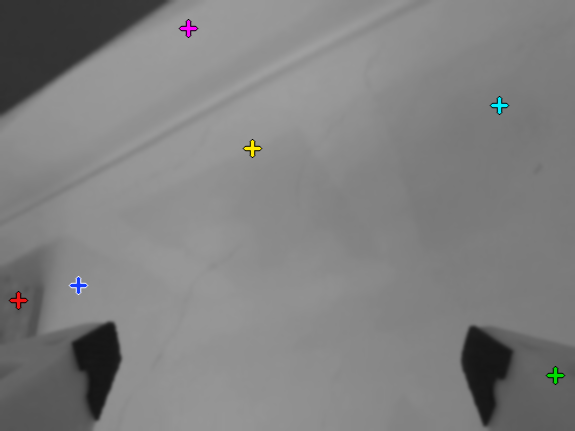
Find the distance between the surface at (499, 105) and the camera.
11.6 inches or so.
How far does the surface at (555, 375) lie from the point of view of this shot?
The camera is 2.6 inches from the surface at (555, 375).
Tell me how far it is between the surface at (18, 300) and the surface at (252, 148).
I'd say 14.1 inches.
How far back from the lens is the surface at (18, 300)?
It's about 17.6 inches away.
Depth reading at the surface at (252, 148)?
Around 16.2 inches.
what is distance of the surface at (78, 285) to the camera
The camera is 17.5 inches from the surface at (78, 285).
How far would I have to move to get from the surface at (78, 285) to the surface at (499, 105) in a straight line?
About 19.7 inches.
